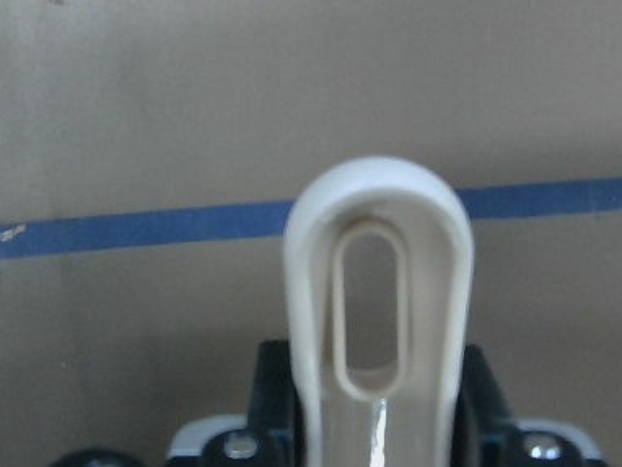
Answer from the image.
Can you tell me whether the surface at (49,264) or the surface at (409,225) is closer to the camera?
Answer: The surface at (409,225).
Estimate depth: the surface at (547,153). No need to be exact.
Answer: I'd estimate 21 cm.
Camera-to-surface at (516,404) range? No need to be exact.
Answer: It's 22 cm away.
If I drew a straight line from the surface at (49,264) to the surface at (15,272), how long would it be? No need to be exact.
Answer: Approximately 1 cm.
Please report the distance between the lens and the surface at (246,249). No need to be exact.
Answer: Close to 21 cm.
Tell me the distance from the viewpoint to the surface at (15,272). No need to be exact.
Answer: About 21 cm from the camera.
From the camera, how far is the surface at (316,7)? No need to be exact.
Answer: It's about 20 cm away.
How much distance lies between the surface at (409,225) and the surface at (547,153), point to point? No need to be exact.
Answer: That's roughly 8 cm.
